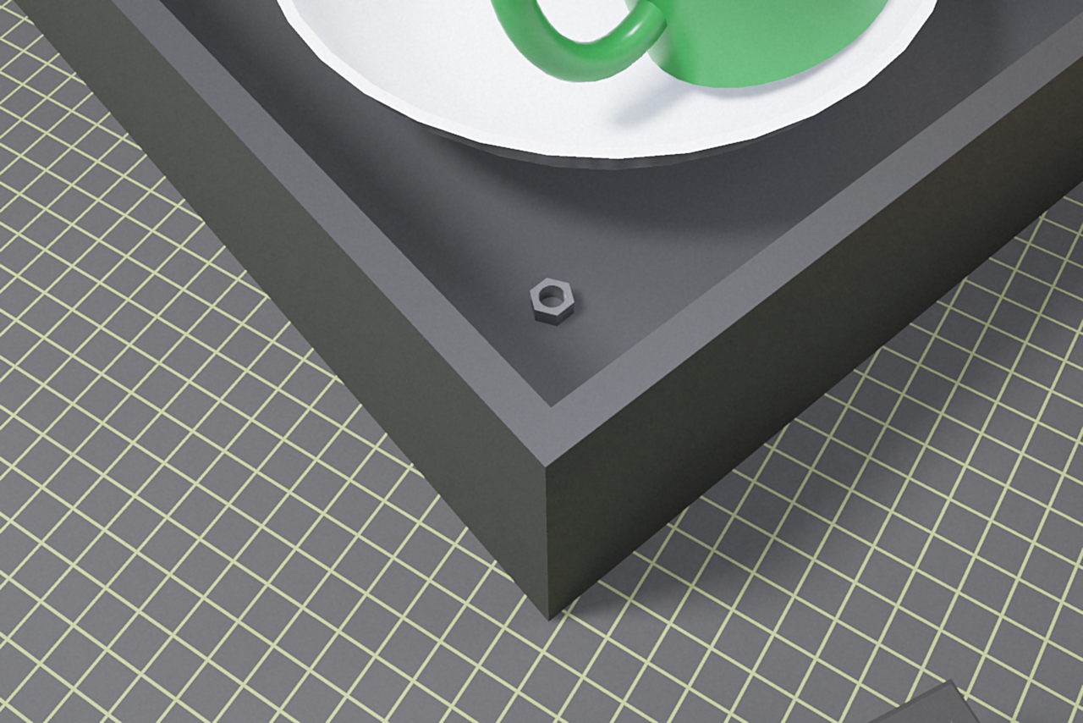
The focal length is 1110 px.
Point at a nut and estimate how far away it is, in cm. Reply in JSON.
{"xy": [552, 291], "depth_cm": 26.9}
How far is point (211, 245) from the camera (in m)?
0.285
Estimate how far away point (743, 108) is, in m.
0.289
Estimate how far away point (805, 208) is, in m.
0.284
